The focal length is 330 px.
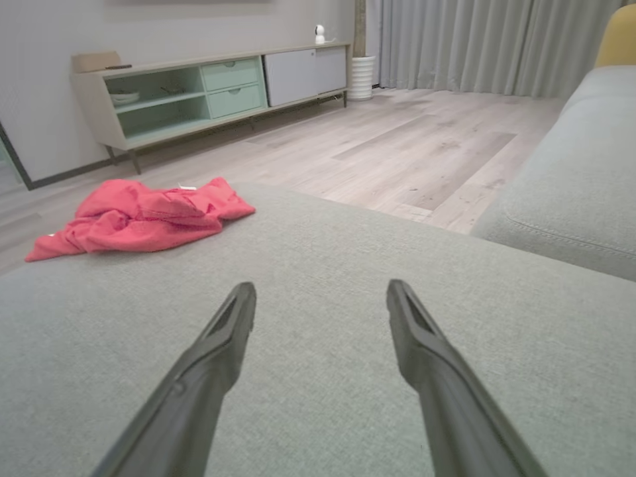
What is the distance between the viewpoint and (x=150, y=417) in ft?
0.195

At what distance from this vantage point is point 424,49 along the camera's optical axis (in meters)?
3.456

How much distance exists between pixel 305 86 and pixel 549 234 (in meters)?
2.437

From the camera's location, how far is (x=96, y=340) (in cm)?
26.6

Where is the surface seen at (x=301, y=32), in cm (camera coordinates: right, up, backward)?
(-13.7, 171.7, -284.2)

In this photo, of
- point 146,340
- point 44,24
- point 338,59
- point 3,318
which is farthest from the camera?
point 338,59

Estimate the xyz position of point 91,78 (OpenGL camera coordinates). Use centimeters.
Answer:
(-109.2, 77.0, -158.9)

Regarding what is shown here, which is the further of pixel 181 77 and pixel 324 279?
pixel 181 77

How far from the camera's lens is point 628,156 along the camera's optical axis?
0.568m

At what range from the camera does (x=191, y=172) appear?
1797 mm

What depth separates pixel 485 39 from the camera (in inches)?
121.25

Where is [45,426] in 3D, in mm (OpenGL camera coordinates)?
(-189, -130, -207)

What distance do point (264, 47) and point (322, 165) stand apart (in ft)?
4.750

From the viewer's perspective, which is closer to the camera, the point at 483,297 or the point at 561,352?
the point at 561,352

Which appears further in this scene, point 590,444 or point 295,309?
point 295,309

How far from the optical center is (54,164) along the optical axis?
71.25 inches

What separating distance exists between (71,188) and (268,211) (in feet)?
5.876

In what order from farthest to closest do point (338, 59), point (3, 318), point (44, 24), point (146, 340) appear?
point (338, 59)
point (44, 24)
point (3, 318)
point (146, 340)

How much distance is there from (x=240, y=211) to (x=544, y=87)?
11.602 feet

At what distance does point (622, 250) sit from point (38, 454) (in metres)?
0.613

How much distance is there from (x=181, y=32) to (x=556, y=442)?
259.7cm

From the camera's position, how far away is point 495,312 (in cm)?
24.9

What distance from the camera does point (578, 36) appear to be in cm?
267.3
